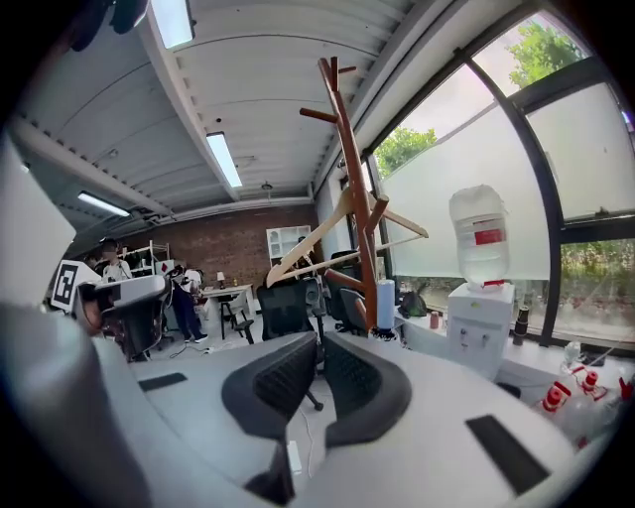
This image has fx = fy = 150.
The depth at the blue bottle at x=385, y=304 is 0.9 feet.
In this image, the depth of the point at x=388, y=229 is roughly 6.3 feet.
The distance of the point at x=184, y=228 from the blue bottle at x=385, y=304 is about 15.0 feet.
Between the point at x=327, y=250 and the point at x=302, y=291, the greater distance from the camera belongs to the point at x=327, y=250.
From where the picture was taken, the point at x=225, y=252 is about 10.8 feet away.
Of the point at x=347, y=225 and the point at x=283, y=205, the camera is closer to the point at x=347, y=225.
The photo places the point at x=184, y=228 at a depth of 9.8 feet.
